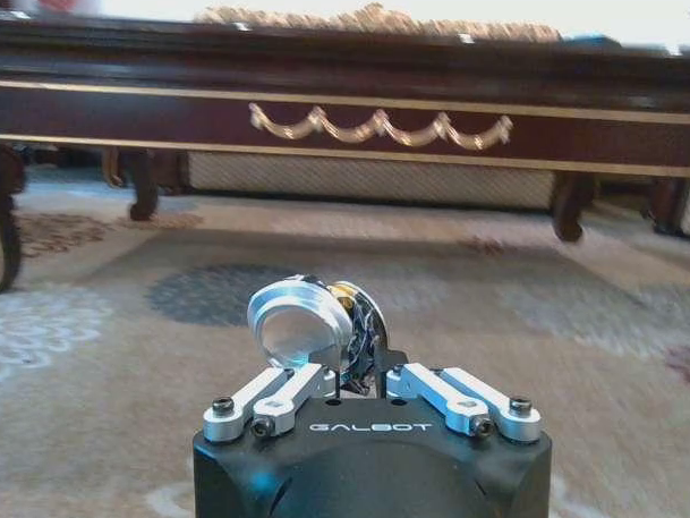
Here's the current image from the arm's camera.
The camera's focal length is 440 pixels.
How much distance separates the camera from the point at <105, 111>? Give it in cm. 77.0
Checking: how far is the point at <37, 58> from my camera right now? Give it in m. 0.736
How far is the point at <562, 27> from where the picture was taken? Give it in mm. 2671
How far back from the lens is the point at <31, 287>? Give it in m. 0.923
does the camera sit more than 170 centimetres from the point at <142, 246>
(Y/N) N
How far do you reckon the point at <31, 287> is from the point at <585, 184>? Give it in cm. 166.9
